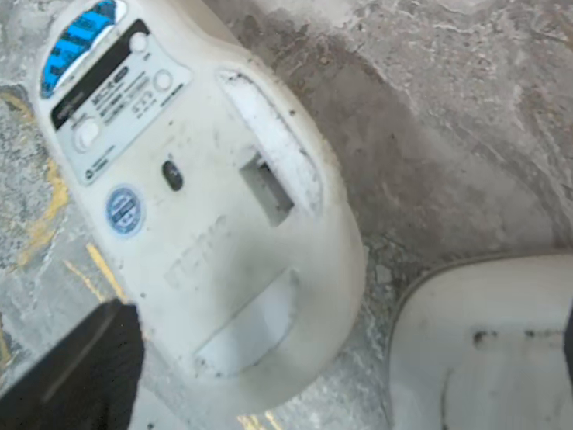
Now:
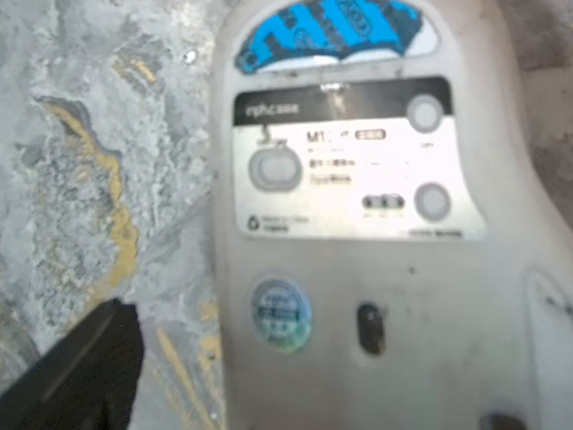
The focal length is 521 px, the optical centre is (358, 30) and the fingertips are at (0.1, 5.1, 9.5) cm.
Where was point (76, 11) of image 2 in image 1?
[14, 21]
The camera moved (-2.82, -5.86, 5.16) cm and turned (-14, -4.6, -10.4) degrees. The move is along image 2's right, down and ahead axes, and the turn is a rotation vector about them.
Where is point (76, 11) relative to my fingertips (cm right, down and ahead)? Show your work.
In image 1: (14, 21)
Lens distortion: small
Without the rotation = (14, 21) rotated by (14, 4.6, 10.4) degrees = (75, -165)
Disparity in y = -165 - 11 = -176 px
Pixels from centre = -165 - 30 = -195 px
Depth = (focal length * move down - pixels from centre * move ahead) / disparity = (521 * (-5.86) - (-195) * 5.16) / (-176) = (-3053.06 - (-1006.2)) / (-176) = -2046.86 / (-176) = 11.6 cm
Right of the camera = (x - centre x) * depth / focal length = (76 - 358) * 11.6 / 521 = -6.3 cm
Down from the camera = (y - centre y) * depth / focal length = (11 - 30) * 11.6 / 521 = -0.4 cm
From the fingertips = (right, down, depth) - fingertips = (-6.3, -0.4, 11.6) - (0.1, 5.1, 9.5) = (-6.4, -5.5, 2.1) cm
Between the fingers? no
